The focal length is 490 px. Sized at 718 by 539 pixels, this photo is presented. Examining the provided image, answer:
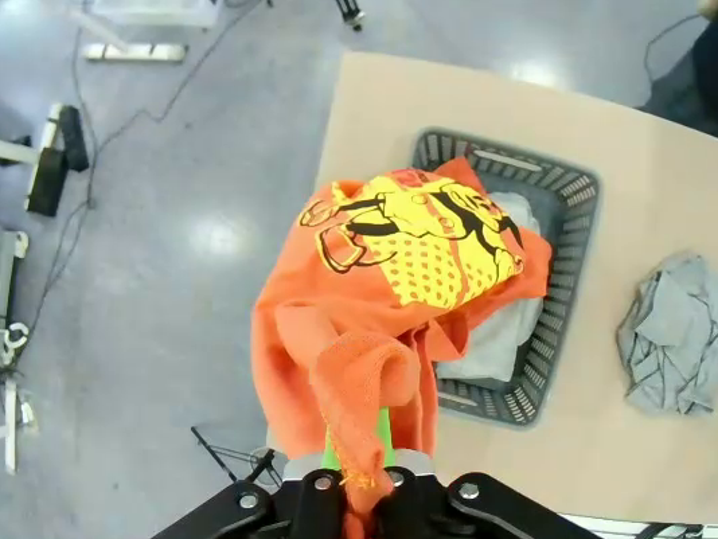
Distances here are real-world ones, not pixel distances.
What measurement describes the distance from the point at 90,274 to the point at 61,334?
0.300 m

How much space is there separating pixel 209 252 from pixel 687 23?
6.455ft

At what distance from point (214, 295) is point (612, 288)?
132.2 centimetres

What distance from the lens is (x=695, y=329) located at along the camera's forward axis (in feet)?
1.853

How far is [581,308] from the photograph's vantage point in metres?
0.622

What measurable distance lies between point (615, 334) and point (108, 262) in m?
1.701

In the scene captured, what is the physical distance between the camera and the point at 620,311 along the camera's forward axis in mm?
613

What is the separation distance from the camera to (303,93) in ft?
5.185

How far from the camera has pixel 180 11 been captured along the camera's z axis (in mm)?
1513

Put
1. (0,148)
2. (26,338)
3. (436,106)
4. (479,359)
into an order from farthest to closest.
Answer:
1. (26,338)
2. (0,148)
3. (436,106)
4. (479,359)

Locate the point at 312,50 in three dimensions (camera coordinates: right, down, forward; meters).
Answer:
(-0.156, -0.761, 1.575)

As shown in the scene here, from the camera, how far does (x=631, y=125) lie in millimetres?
606

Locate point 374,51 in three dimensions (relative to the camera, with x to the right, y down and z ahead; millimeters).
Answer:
(57, -736, 1542)

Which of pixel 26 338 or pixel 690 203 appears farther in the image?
pixel 26 338

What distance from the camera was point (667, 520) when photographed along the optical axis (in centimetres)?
59.7

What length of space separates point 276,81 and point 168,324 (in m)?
0.942

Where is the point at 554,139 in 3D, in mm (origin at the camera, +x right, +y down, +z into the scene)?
(272, -181, 625)

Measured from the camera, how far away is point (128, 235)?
167.8 cm

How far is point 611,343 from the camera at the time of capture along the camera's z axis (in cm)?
61.6

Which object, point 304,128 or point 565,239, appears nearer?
point 565,239

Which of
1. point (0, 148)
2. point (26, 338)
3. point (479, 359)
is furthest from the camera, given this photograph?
point (26, 338)

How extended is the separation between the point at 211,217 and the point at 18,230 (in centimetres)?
98.8

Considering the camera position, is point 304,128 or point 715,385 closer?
point 715,385
